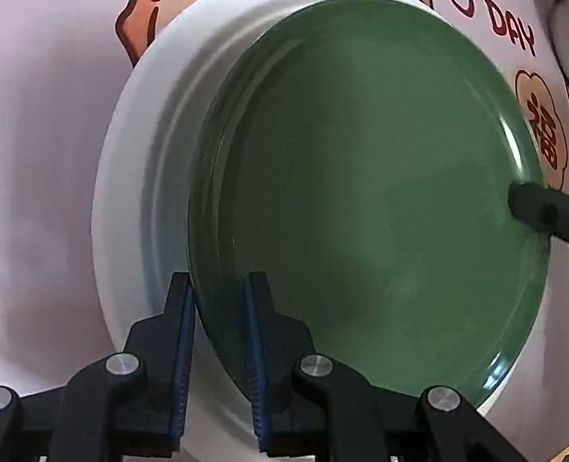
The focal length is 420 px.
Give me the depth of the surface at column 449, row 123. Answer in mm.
163mm
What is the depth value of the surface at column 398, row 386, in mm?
151mm
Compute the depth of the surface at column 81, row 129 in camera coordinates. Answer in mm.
127mm
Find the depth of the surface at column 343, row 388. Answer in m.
0.076m
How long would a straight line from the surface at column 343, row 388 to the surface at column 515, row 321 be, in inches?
5.4in
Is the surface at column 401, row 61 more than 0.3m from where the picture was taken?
no
